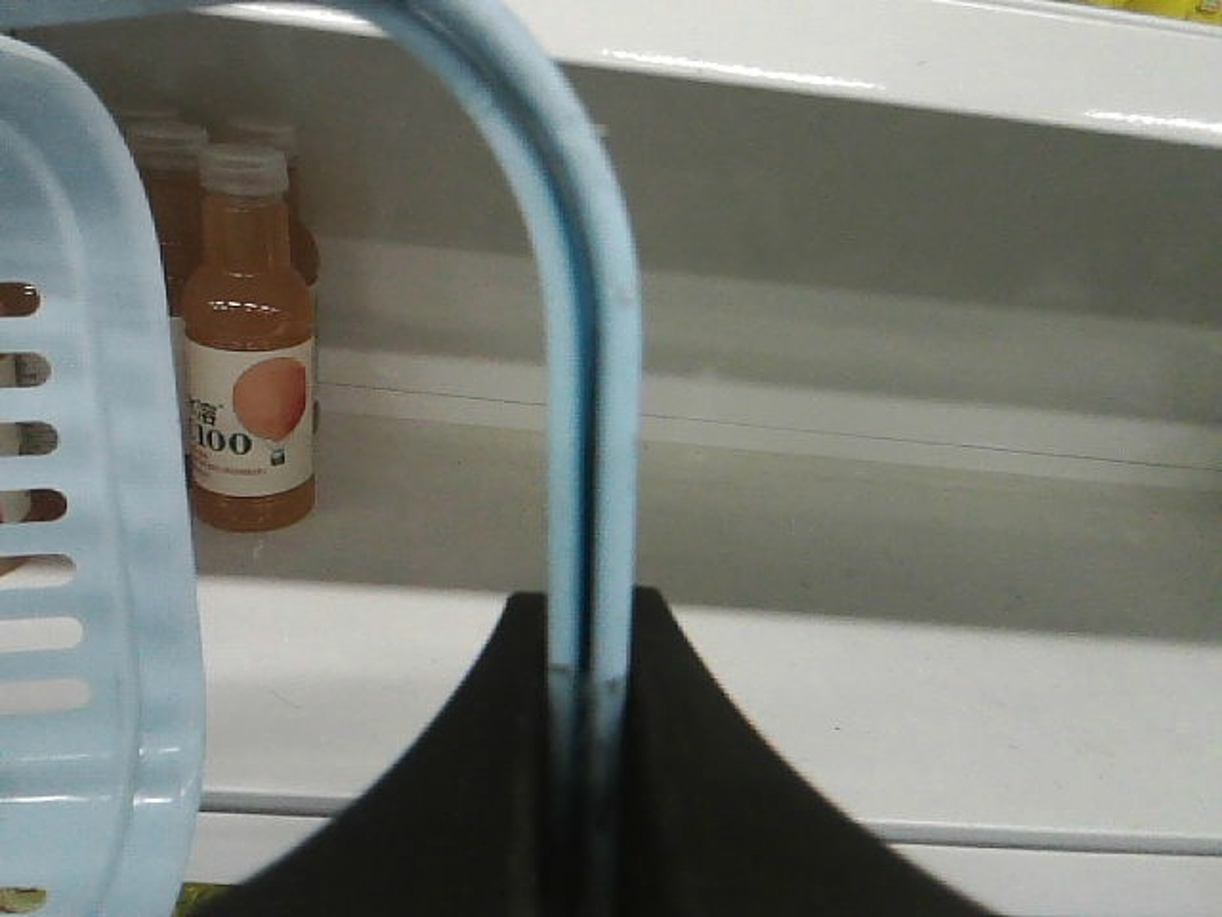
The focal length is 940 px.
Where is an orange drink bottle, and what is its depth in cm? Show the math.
Pixel: (251, 344)
Opposite edges: (242, 145), (256, 530)
Size in pixels = √((256 - 242)² + (530 - 145)²) = 385 px
True size ≈ 19.1 cm
Distance = focal length · true size / size in pixels = 940 · 19.1 / 385 = 46.6 cm
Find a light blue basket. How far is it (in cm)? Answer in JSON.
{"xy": [86, 554], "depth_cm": 21.8}
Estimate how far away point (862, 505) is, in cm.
58.9
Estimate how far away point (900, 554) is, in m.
0.548
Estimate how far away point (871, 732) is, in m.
0.410
